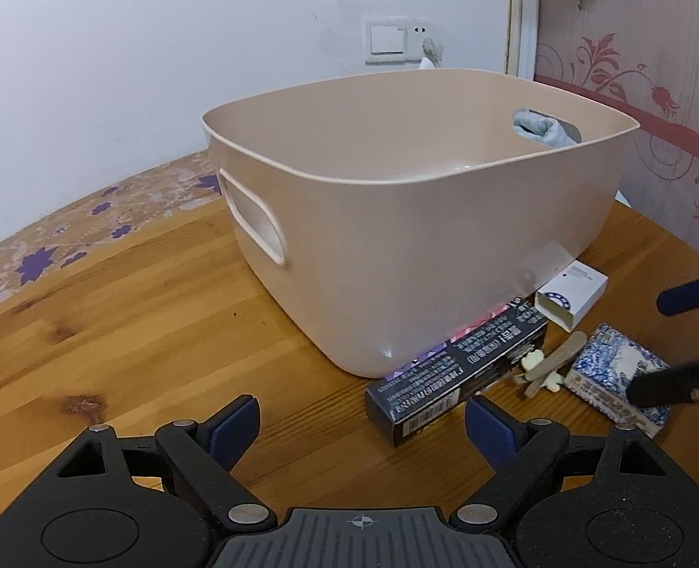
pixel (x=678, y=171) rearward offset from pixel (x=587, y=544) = 19 inches.
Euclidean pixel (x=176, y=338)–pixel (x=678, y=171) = 33 inches.
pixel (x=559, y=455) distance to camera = 3 inches.
